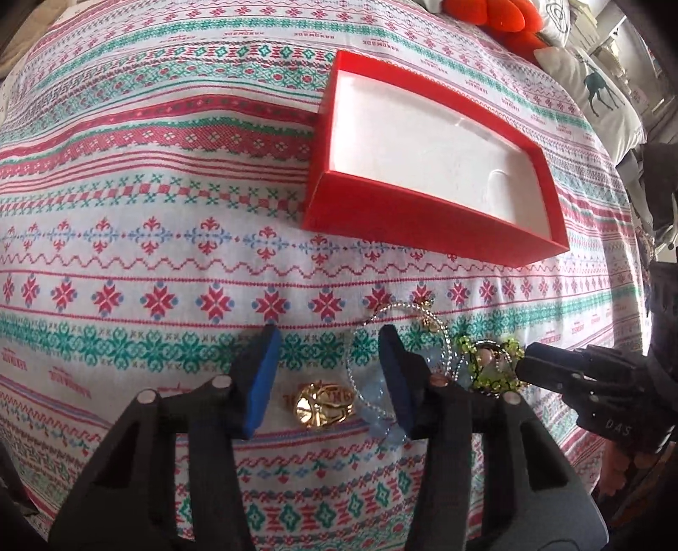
> Check if the red box seen at (x=428, y=214) is closer to camera than pixel (x=261, y=197).
Options: Yes | No
Yes
> please estimate depth for the gold brooch seen at (x=324, y=406)
Options: 40.2 centimetres | 21.6 centimetres | 11.6 centimetres
11.6 centimetres
> Can you estimate how far the gold brooch seen at (x=324, y=406) is from pixel (x=125, y=187)?
Options: 15.6 centimetres | 7.9 centimetres | 4.0 centimetres
15.6 centimetres
> What is the depth value of pixel (x=141, y=170)?
Options: 15.6 centimetres | 22.2 centimetres | 10.9 centimetres
10.9 centimetres
> How far does pixel (x=307, y=452) lie from the point of view of this shot?
Options: 10.6 centimetres | 21.7 centimetres
10.6 centimetres
> How far is pixel (x=234, y=328) away from the red box seen at (x=428, y=214)?
Options: 4.7 centimetres | 49.1 centimetres | 10.2 centimetres | 22.4 centimetres
10.2 centimetres
